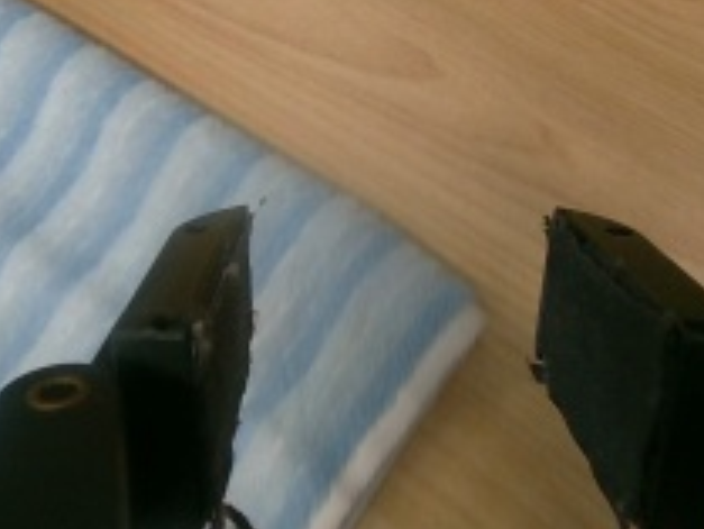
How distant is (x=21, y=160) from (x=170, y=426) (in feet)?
0.458

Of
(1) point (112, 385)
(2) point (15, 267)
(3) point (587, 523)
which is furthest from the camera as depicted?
(2) point (15, 267)

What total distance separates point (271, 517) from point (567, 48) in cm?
13.4

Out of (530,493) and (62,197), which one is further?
(62,197)

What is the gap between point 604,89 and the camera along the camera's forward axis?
18.2cm

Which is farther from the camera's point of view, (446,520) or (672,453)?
(446,520)

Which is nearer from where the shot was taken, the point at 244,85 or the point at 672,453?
the point at 672,453

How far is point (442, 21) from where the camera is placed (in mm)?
190

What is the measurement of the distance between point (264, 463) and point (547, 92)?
0.369 ft

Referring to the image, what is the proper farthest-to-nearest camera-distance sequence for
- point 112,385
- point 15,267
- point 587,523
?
point 15,267 > point 587,523 > point 112,385

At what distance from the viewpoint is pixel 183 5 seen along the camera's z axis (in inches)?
7.74

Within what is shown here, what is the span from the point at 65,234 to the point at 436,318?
3.73 inches

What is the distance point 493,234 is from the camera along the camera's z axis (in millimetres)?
175

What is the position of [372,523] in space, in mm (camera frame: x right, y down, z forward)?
(4, 56, 162)

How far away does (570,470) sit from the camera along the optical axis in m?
0.161

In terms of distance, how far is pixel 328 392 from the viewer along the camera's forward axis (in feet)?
0.553

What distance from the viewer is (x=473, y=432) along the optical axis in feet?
0.540

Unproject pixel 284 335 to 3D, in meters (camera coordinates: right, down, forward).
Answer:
(-0.016, 0.016, 0.172)

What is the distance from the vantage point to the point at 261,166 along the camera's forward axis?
0.183 m

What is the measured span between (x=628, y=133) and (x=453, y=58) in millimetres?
47

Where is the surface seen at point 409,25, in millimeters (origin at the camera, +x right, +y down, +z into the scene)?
(15, -63, 190)

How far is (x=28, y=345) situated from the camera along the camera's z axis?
176 mm

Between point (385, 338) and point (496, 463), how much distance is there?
0.036m
